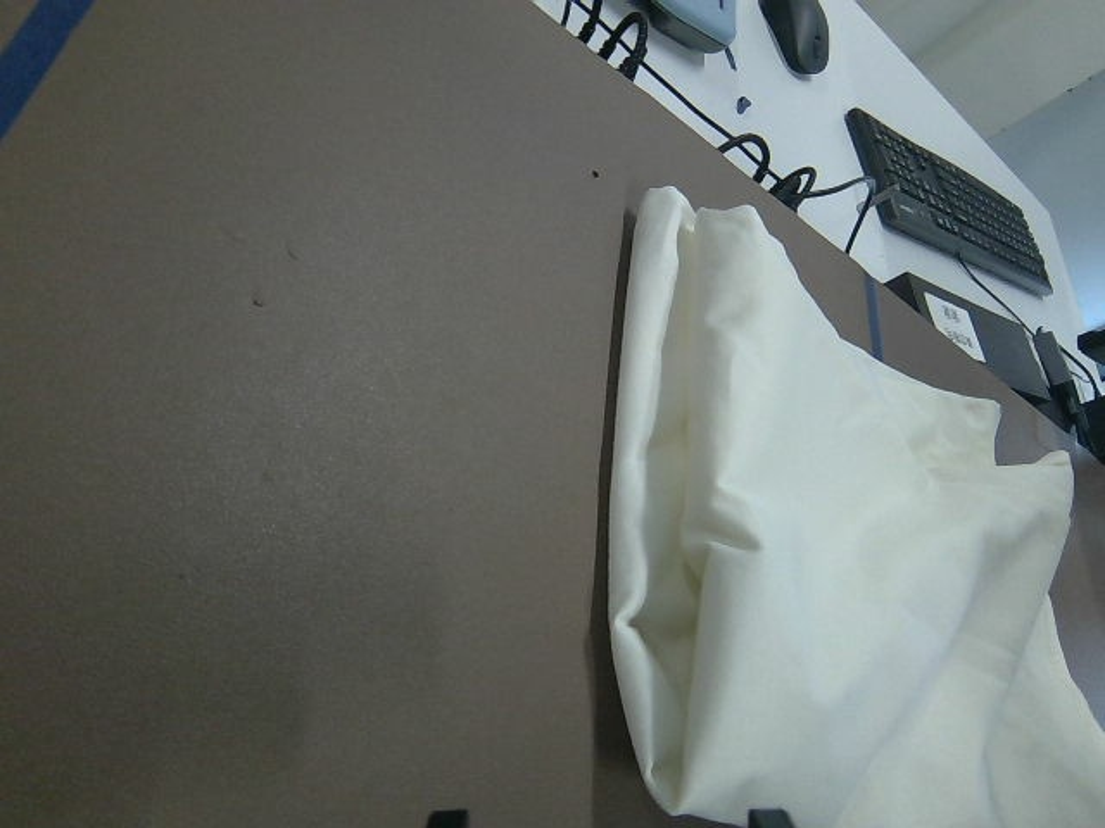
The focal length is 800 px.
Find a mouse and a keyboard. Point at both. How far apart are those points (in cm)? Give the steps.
Mouse: at (812, 52), depth: about 83.1 cm
Keyboard: at (938, 206), depth: about 91.2 cm
Gap across the image: about 21.8 cm
Depth gap = 91.2 - 83.1 = 8.1 cm
Straight-line distance = sqrt(gap across the image^2 + depth gap^2) = sqrt(21.8^2 + 8.1^2) = 23.3 cm
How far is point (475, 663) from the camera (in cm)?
22.6
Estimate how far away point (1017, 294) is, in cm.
104.8
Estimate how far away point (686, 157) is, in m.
0.406
